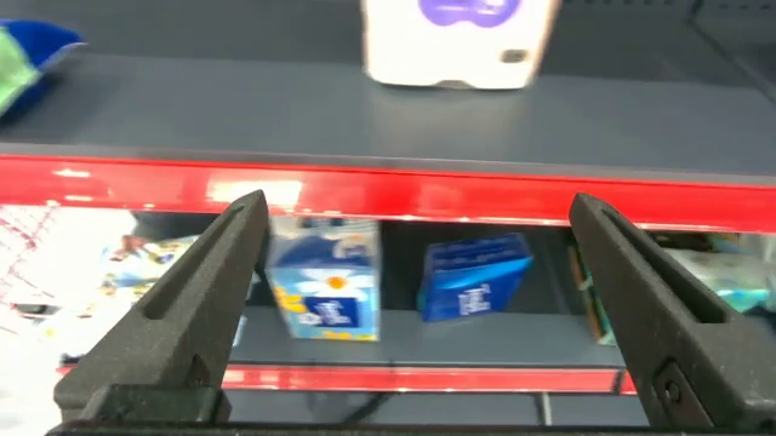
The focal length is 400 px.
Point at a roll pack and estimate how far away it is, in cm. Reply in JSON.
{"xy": [455, 44], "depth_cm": 34.2}
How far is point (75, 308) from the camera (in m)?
0.580
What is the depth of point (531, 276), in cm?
74.9
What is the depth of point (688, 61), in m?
0.429
